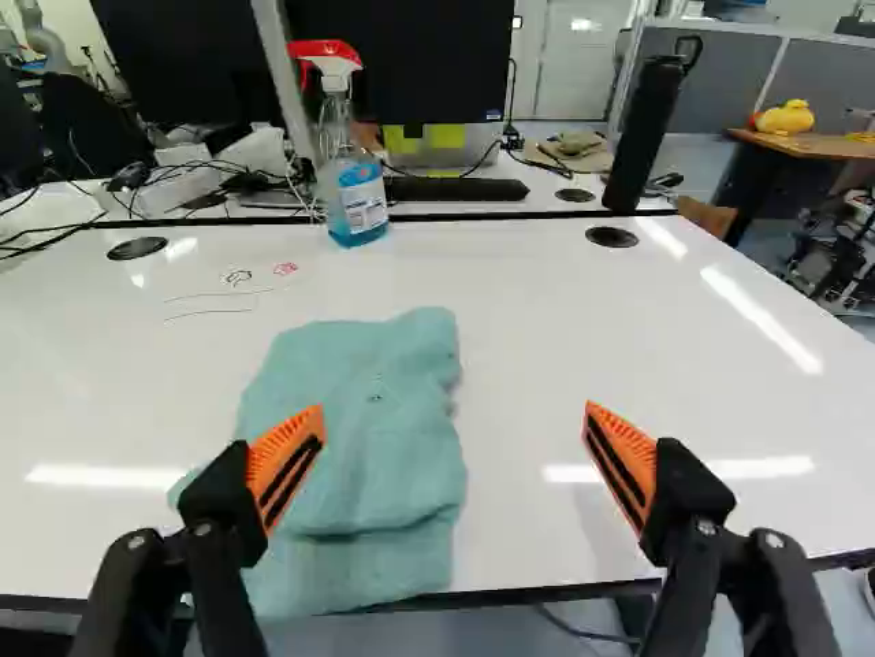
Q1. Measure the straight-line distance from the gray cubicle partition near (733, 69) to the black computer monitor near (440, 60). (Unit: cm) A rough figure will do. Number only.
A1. 182

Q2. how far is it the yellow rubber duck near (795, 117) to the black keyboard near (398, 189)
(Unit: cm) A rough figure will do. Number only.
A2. 237

